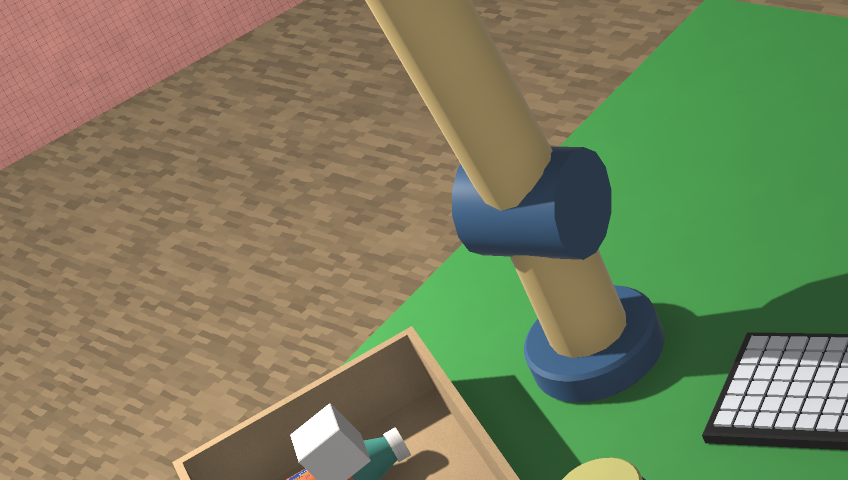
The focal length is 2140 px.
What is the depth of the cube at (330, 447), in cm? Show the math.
Physical span ≈ 6.0 cm
Edges: (305, 468), (355, 428)
Span in the image = √((355 - 305)² + (468 - 428)²) = 64 px
Depth = focal length · physical span / span in the image = 2140 · 6.0 / 64 = 200.6 cm
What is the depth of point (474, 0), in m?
4.575
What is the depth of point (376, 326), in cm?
380.8
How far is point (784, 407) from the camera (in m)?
1.849
